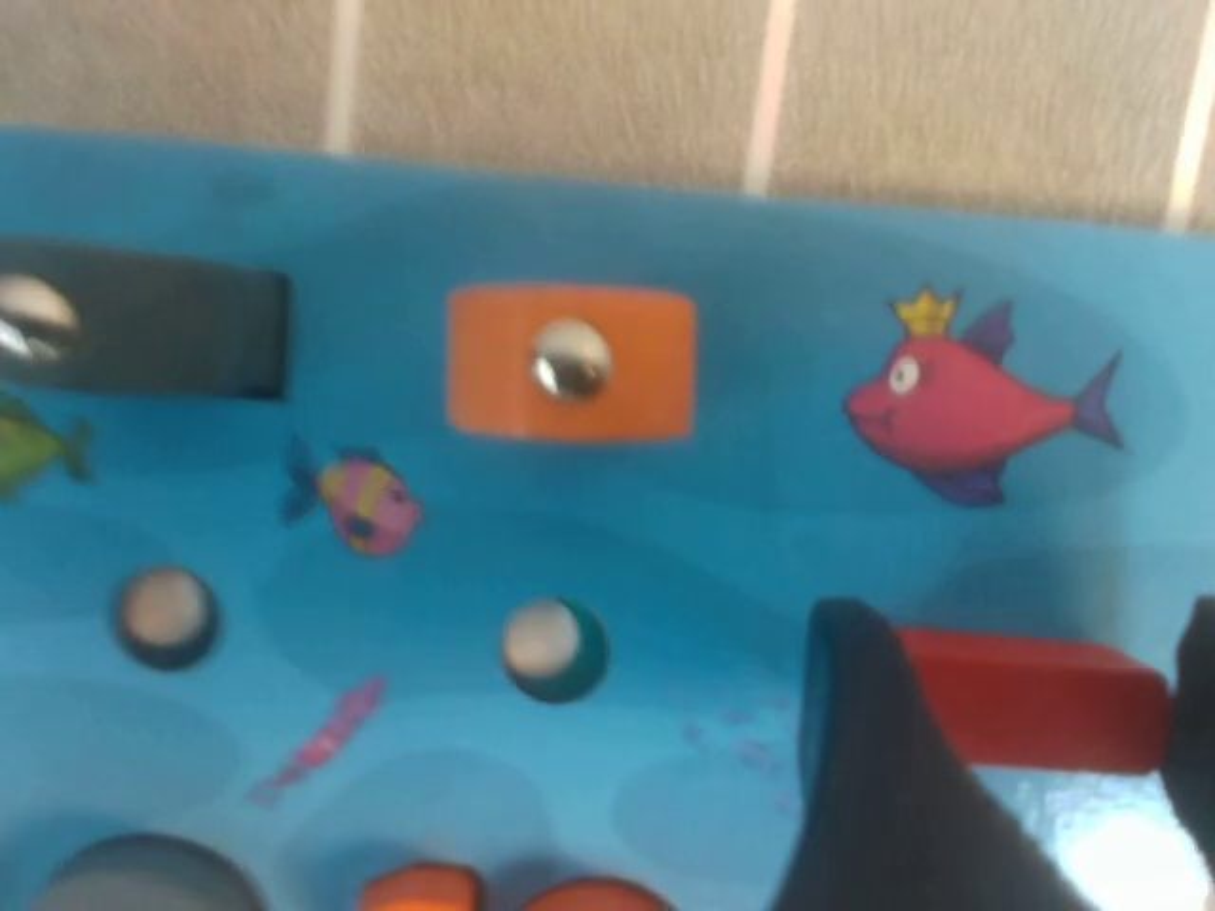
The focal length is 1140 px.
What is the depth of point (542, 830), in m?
0.137
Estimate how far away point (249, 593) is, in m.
0.135
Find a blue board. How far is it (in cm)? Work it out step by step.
Pixel: (703, 541)
Endpoints: (607, 186), (607, 872)
Size in pixels = 872 - 186 = 686 px
True size: about 8.1 cm
Depth = focal length * true size / size in pixels = 1140 * 8.1 / 686 = 13.5 cm
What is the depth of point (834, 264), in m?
0.129
